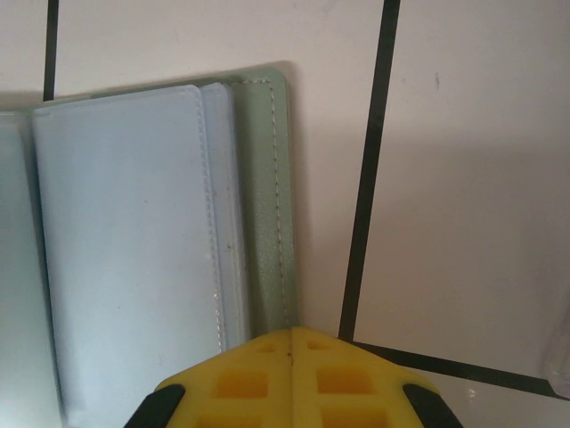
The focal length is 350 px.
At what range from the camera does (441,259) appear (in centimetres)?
8.7

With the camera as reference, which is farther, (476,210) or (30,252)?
(30,252)

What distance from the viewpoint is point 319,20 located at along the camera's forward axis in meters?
0.089

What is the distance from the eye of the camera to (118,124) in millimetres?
98

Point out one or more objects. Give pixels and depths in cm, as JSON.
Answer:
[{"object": "white tiled bench", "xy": [463, 177], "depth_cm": 8.4}]

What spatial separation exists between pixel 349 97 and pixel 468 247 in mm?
47

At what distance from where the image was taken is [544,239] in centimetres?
8.1

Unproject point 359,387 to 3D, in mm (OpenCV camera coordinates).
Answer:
(15, 34, 70)

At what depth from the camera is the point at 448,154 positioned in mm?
85

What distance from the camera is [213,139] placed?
0.300 ft

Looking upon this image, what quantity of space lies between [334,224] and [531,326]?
0.053 m

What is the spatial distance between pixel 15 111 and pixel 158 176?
53 mm

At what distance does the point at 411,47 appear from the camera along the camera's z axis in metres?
0.085

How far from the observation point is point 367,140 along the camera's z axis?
89mm

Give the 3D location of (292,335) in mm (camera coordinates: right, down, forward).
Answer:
(2, 28, 84)

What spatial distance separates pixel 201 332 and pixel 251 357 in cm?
2.7

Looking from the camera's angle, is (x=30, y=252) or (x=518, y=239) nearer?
(x=518, y=239)
